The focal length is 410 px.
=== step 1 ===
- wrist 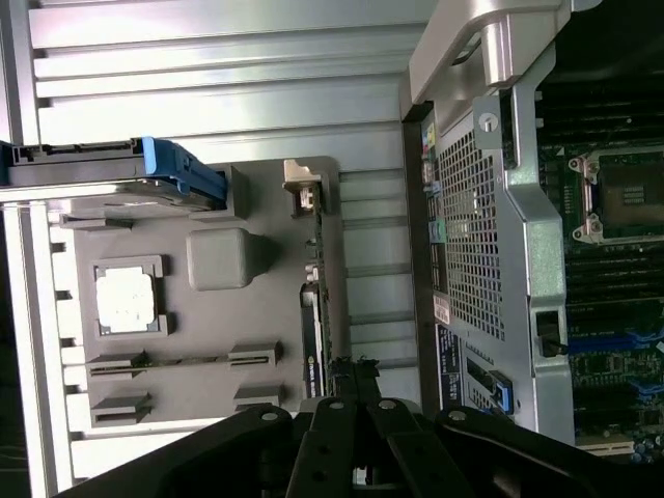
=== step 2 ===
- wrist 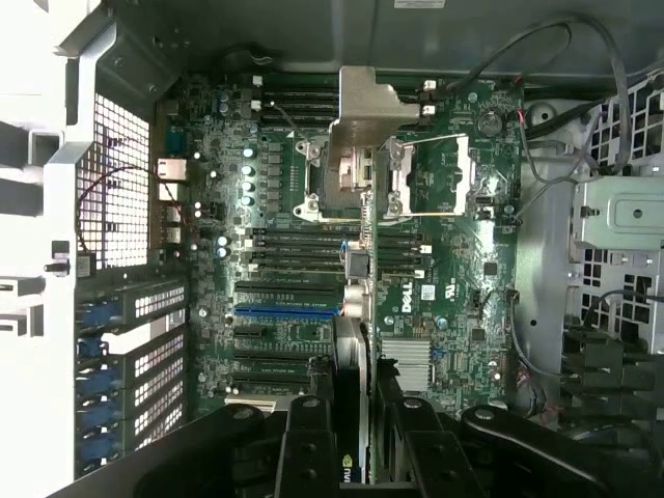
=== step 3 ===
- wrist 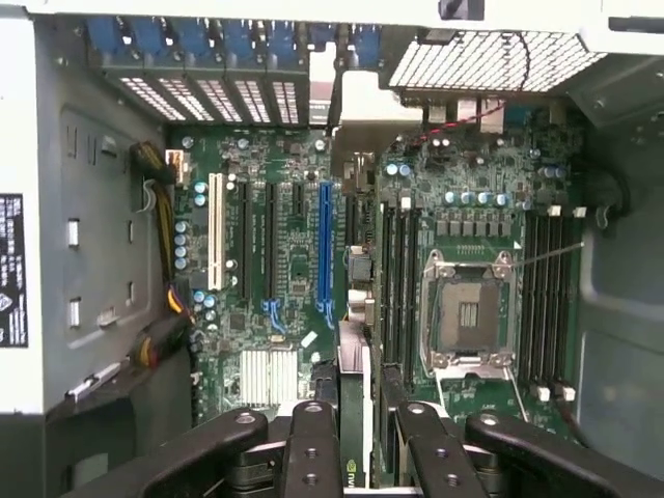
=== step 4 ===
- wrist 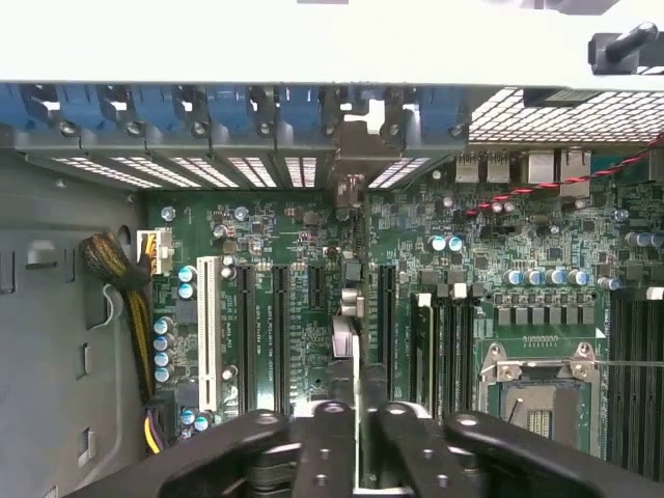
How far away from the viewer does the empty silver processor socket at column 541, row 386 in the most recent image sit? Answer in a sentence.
Relative to the camera, the empty silver processor socket at column 541, row 386 in the most recent image sits at a depth of 24.6 cm.
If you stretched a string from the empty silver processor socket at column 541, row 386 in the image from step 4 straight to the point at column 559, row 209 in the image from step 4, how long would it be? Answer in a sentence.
The real-world distance between the empty silver processor socket at column 541, row 386 in the image from step 4 and the point at column 559, row 209 in the image from step 4 is approximately 10.8 cm.
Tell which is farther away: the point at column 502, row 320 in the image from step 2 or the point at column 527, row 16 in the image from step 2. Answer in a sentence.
Of the two, the point at column 502, row 320 in the image from step 2 and the point at column 527, row 16 in the image from step 2, the farther is the point at column 502, row 320 in the image from step 2.
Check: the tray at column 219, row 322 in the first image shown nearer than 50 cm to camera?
yes
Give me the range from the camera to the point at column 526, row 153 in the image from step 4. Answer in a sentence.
Along the camera's viewing axis, the point at column 526, row 153 in the image from step 4 is 21.9 cm out.
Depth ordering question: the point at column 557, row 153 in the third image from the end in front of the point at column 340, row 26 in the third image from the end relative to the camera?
no
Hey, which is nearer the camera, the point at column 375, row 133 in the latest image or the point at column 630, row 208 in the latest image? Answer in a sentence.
In the comparison between the point at column 375, row 133 in the latest image and the point at column 630, row 208 in the latest image, the closer to the camera is the point at column 375, row 133 in the latest image.
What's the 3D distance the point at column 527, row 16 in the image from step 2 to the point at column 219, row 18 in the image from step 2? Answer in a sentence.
Measured in 3D, the distance from the point at column 527, row 16 in the image from step 2 to the point at column 219, row 18 in the image from step 2 is 19.8 cm.
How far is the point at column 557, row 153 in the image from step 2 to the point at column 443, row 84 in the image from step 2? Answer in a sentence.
The segment joining the point at column 557, row 153 in the image from step 2 and the point at column 443, row 84 in the image from step 2 has a length of 12.4 cm.
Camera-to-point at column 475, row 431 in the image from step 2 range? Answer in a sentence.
Along the camera's viewing axis, the point at column 475, row 431 in the image from step 2 is 9.7 cm out.
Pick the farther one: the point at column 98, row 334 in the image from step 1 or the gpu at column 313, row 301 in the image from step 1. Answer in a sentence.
Of the point at column 98, row 334 in the image from step 1 and the gpu at column 313, row 301 in the image from step 1, the more distant from the viewpoint is the point at column 98, row 334 in the image from step 1.
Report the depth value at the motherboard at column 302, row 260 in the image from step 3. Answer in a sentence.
Seen from the camera, the motherboard at column 302, row 260 in the image from step 3 lies at a depth of 31.7 cm.
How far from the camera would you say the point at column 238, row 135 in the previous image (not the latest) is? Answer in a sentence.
The depth at the point at column 238, row 135 in the previous image (not the latest) is 31.1 cm.
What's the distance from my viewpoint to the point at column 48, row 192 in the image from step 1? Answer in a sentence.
The estimated depth of the point at column 48, row 192 in the image from step 1 from the camera is 18.1 cm.
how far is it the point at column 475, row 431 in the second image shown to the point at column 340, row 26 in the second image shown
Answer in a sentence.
The distance of the point at column 475, row 431 in the second image shown from the point at column 340, row 26 in the second image shown is about 27.1 cm.
